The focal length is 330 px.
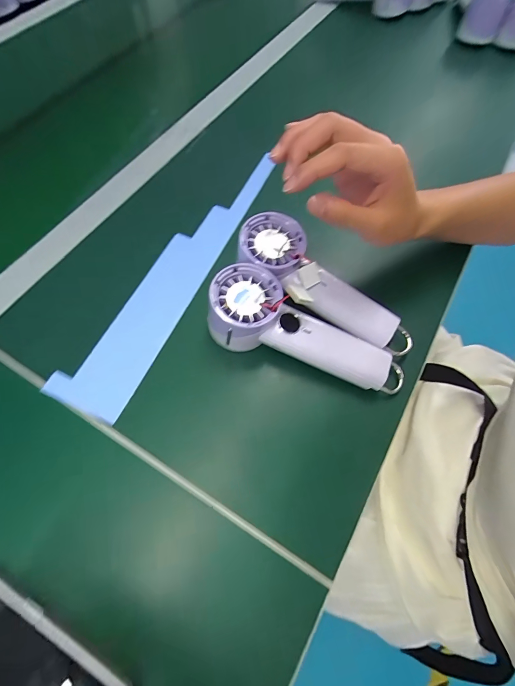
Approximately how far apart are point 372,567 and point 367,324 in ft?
0.898

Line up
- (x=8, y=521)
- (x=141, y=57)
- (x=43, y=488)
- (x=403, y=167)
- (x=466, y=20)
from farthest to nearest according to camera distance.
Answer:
(x=141, y=57) > (x=466, y=20) > (x=43, y=488) > (x=8, y=521) > (x=403, y=167)

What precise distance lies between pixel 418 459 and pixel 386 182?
291 millimetres

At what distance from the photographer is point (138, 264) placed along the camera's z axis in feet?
1.337

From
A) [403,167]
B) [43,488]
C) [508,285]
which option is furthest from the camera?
[508,285]

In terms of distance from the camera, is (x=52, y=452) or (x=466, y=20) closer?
(x=52, y=452)

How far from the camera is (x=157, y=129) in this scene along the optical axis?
1095 mm

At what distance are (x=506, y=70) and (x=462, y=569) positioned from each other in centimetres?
80.3

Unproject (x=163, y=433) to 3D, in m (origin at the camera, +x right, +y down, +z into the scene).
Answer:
(-0.092, 0.088, 0.317)

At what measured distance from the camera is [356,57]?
1.923ft

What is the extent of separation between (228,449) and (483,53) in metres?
0.798

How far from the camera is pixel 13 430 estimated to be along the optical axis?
12.81 inches

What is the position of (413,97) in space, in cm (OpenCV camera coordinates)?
(30.5, -48.0, 63.8)

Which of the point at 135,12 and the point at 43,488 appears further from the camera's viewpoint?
the point at 135,12

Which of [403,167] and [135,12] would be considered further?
[135,12]

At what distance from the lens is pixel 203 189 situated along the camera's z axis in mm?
457

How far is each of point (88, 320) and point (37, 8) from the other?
67.8 centimetres

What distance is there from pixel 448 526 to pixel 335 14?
86.2 cm

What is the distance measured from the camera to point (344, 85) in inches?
23.14

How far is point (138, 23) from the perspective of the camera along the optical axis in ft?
2.484

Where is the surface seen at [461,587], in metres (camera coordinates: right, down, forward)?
(0.192, 0.230, 0.307)

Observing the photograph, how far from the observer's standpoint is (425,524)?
333 millimetres

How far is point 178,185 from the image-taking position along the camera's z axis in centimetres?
43.8
